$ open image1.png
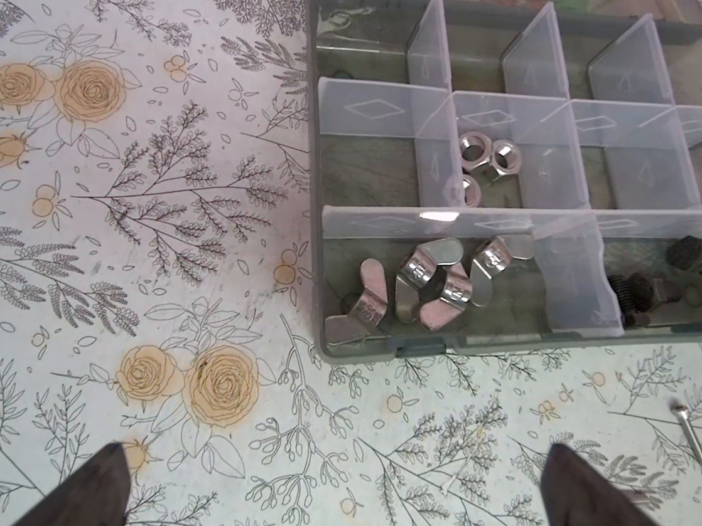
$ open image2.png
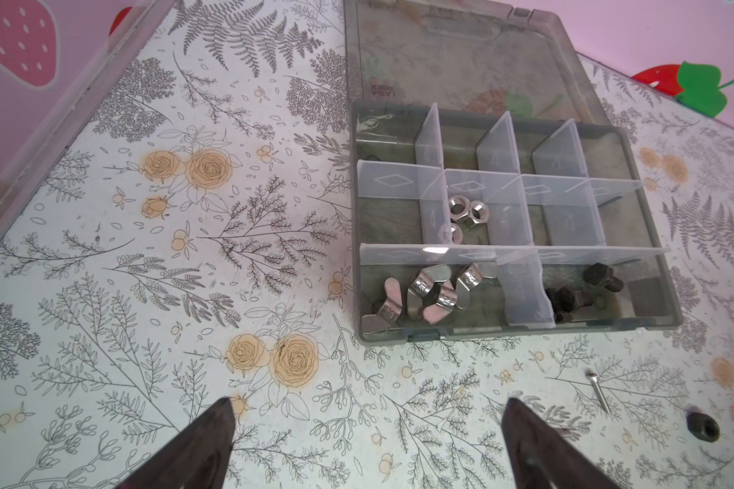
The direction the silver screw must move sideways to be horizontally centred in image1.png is left.
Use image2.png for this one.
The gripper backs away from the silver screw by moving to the left.
